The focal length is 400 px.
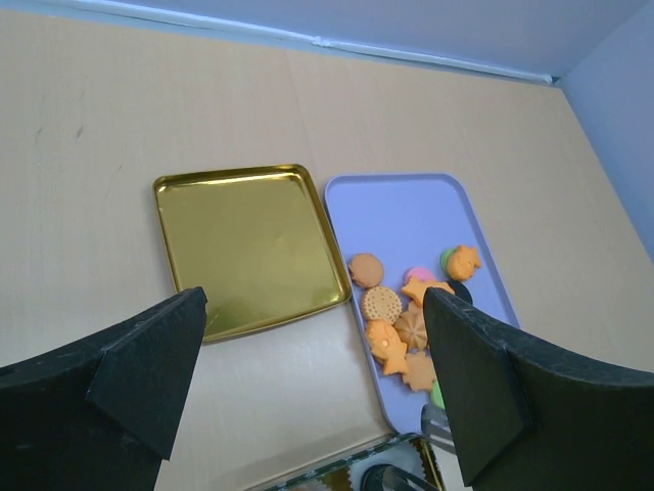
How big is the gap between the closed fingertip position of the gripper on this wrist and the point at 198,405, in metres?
0.254

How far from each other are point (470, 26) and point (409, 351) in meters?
0.540

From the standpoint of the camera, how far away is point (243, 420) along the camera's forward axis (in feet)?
1.164

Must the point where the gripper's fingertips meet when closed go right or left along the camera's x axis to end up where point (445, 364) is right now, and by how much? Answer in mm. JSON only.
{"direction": "right", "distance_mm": 42}

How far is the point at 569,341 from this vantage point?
0.539 m

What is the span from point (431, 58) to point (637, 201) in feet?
1.478

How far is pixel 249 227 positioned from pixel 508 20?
1.857 feet

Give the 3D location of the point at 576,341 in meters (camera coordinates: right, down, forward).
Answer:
(0.339, 0.123, 0.544)

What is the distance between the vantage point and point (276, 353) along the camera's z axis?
15.31 inches

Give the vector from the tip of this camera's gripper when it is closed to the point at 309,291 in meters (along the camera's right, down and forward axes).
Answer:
(-0.016, 0.026, 0.275)

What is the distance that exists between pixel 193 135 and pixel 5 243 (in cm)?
20.7

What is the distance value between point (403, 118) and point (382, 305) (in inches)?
11.85

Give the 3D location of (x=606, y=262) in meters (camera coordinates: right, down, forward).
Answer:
(0.445, 0.018, 0.636)

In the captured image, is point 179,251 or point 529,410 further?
point 179,251

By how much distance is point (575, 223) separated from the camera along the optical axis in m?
0.646

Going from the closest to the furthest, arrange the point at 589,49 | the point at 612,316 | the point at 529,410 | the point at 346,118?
1. the point at 529,410
2. the point at 346,118
3. the point at 612,316
4. the point at 589,49

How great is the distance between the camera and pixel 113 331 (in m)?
0.100

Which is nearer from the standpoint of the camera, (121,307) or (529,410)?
(529,410)

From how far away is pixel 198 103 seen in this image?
467mm

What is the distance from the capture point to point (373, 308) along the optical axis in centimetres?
43.4

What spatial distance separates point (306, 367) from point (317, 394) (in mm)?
27

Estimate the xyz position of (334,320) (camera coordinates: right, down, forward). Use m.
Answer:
(0.005, 0.073, 0.424)

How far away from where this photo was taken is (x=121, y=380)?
0.091 metres

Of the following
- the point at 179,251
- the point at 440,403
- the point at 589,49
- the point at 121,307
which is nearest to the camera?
the point at 121,307

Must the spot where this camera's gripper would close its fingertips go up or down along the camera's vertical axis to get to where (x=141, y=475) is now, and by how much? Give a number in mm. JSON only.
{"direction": "down", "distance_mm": 41}

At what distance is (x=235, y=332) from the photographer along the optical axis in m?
0.376
